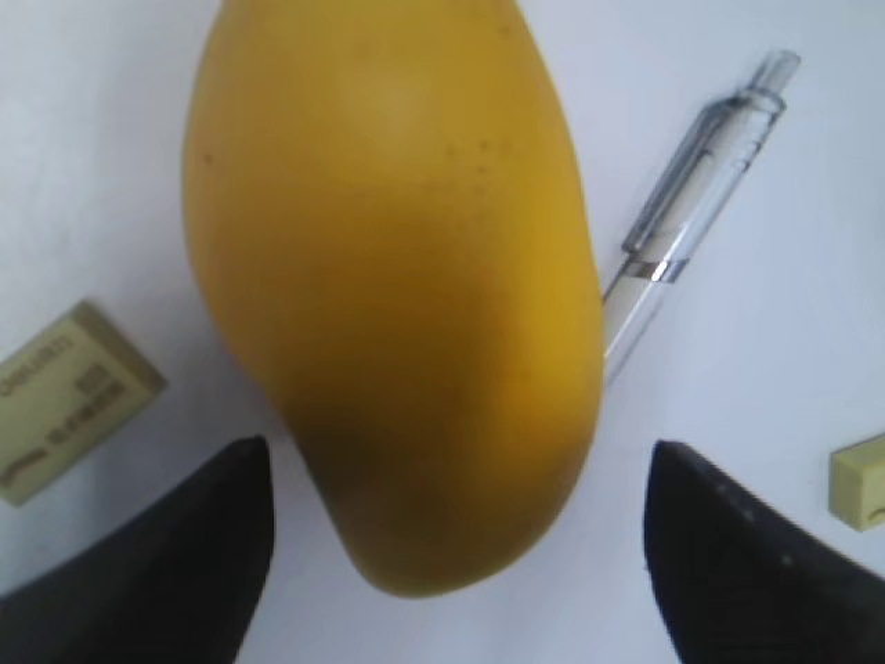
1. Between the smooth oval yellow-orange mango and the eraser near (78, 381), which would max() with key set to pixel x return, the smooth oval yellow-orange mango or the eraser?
the smooth oval yellow-orange mango
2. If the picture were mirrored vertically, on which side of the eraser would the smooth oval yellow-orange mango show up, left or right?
right
